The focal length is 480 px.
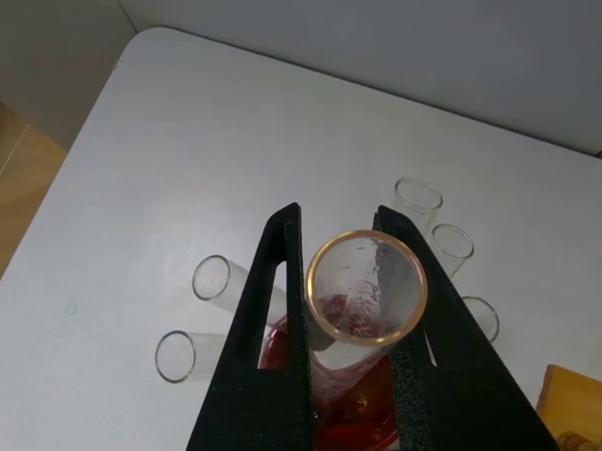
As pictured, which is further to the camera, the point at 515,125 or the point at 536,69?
the point at 515,125

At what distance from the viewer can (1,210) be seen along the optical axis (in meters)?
1.230

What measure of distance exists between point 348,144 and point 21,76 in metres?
0.554

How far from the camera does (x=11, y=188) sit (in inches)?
49.05

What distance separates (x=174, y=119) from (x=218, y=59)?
0.066 m

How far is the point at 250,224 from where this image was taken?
1.202ft

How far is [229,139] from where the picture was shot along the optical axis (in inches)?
15.37

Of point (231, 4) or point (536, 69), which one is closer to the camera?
point (536, 69)

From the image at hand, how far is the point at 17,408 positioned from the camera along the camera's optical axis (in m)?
0.339

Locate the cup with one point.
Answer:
[358,425]

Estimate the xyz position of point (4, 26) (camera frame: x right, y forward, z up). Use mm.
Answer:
(-337, 543, 226)

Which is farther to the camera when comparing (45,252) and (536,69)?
(45,252)

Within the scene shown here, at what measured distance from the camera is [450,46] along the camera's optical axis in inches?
12.28

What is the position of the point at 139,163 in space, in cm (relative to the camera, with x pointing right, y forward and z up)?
(-13.1, 39.0, 5.0)

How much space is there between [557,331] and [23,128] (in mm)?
1391

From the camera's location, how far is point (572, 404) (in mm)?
298

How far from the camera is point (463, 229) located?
350 mm

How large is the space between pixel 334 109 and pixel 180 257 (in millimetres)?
170
